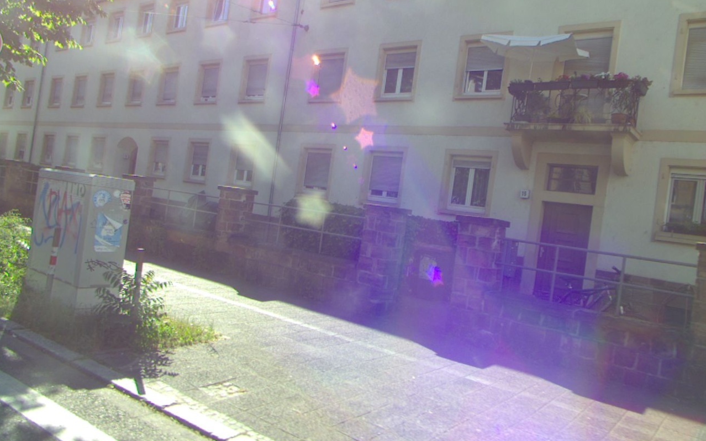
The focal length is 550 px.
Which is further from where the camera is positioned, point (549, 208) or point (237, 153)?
point (237, 153)

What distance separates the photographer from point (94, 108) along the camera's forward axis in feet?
89.4

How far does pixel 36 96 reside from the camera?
31584 millimetres

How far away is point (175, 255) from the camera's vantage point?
11511 mm

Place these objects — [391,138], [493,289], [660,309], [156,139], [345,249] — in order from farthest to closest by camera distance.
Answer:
[156,139] → [391,138] → [660,309] → [345,249] → [493,289]

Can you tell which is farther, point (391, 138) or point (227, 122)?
point (227, 122)

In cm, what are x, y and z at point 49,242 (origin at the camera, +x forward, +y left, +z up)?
(675, 365, -25)

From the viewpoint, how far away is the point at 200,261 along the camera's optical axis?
10.9m

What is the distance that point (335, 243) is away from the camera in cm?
958

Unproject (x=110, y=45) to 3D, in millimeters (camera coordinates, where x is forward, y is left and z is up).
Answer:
(26760, 11667, 8128)

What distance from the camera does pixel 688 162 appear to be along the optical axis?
10959 mm

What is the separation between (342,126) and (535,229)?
22.7 ft

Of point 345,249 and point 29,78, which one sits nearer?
point 345,249

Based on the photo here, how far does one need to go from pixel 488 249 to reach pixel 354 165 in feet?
32.0

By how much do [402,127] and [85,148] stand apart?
18.9 m

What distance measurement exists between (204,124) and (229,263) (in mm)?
12370

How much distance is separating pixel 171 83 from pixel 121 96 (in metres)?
3.74

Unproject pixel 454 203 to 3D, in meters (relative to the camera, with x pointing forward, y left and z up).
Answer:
(14.82, -2.78, 0.46)

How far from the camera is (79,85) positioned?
94.3 feet

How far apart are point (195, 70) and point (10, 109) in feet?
60.5

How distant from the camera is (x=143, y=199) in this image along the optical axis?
12.9 meters

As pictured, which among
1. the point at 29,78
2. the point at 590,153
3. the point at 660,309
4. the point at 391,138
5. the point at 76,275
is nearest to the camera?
the point at 76,275

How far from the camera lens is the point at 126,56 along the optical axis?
25715mm
